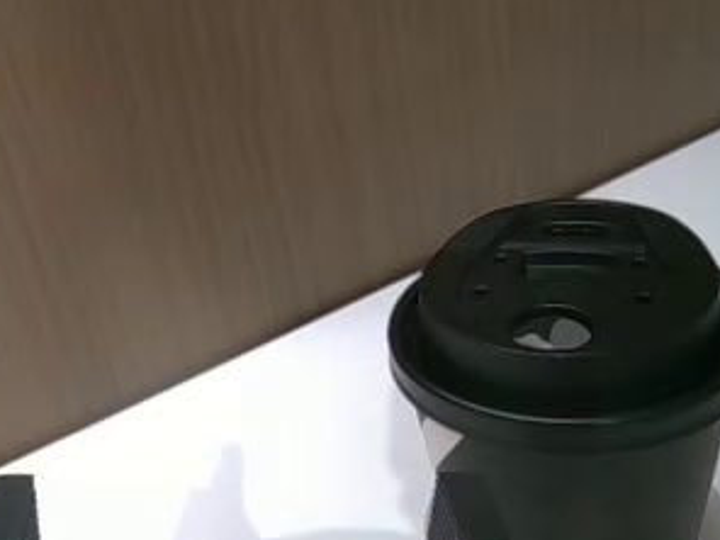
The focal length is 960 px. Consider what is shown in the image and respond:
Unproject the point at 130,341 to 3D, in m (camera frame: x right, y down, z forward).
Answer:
(-0.098, 0.031, 0.398)

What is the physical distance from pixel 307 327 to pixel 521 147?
5.58 inches

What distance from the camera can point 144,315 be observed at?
397mm

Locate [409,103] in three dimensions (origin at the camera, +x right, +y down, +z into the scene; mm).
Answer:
(21, -74, 442)

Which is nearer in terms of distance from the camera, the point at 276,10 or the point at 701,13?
the point at 276,10

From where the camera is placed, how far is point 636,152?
0.543 metres

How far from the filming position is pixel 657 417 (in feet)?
0.704

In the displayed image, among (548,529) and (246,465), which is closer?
(548,529)

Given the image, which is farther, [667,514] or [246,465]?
[246,465]

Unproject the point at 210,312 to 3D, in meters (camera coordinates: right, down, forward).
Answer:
(-0.066, 0.019, 0.417)

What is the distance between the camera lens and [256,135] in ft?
1.315

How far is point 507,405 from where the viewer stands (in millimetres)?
217

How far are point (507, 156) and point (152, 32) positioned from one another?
20.1 centimetres

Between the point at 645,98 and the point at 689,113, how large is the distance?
3.9 centimetres

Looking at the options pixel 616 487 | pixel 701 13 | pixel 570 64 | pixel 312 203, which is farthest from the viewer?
pixel 701 13

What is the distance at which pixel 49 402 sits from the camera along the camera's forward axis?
384mm

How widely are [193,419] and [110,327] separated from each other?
0.170ft

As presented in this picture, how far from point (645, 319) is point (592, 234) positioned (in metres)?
0.032

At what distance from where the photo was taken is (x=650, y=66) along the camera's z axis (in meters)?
0.527

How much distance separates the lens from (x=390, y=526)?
328mm

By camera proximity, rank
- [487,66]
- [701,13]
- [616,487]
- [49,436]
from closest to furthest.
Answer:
[616,487]
[49,436]
[487,66]
[701,13]

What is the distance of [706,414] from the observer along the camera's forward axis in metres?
0.218

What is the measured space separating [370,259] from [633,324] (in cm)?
24.7
